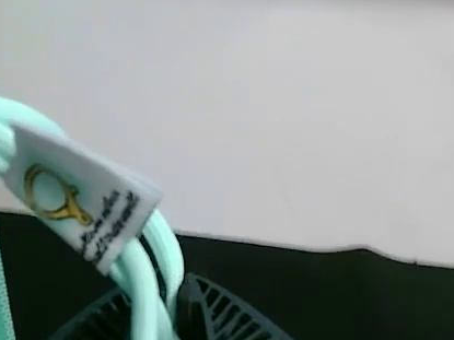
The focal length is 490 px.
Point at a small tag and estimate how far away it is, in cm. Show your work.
Position in the image: (95, 203)
Endpoints: (14, 135), (134, 235)
Apparent size = sqrt((134 - 14)**2 + (235 - 135)**2) = 156 px
Actual size ~ 3.1 cm
Distance from the camera = focal length * actual size / apparent size = 490 * 3.1 / 156 = 9.7 cm
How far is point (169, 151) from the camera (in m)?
0.428
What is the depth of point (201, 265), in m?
0.401
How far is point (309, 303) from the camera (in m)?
0.372
